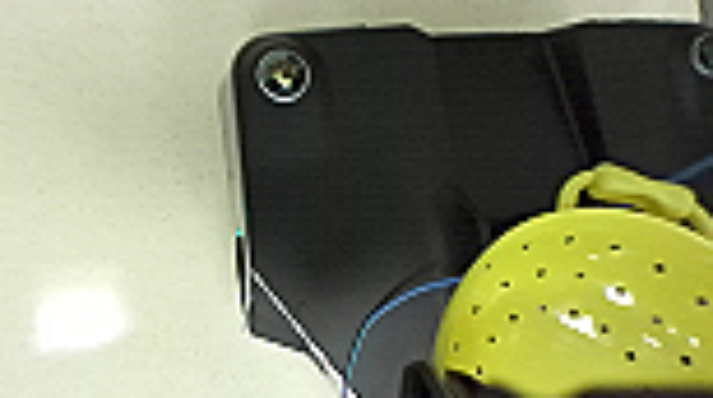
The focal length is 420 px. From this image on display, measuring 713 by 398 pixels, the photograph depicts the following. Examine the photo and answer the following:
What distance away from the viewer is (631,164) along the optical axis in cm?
50.2

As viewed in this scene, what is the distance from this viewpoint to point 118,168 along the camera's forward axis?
26.59 inches

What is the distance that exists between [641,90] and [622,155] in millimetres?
94

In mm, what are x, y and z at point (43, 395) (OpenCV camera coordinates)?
(-477, 301, 639)

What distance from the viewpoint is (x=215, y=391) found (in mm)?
671

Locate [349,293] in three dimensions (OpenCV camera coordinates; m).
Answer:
(-0.007, 0.094, 0.416)

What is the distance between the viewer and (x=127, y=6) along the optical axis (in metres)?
0.698

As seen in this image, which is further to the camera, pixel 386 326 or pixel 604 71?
pixel 604 71

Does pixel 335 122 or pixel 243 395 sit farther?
pixel 243 395

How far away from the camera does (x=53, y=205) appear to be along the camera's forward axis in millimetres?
659

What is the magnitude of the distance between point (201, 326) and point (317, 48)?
47.5 cm

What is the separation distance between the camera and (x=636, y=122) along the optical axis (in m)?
0.514

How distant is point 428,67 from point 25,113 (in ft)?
2.078

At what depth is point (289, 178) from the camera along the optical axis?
0.432m

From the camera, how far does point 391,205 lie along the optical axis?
43.8cm

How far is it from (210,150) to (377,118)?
36.1cm

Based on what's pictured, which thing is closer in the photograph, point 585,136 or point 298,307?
point 298,307
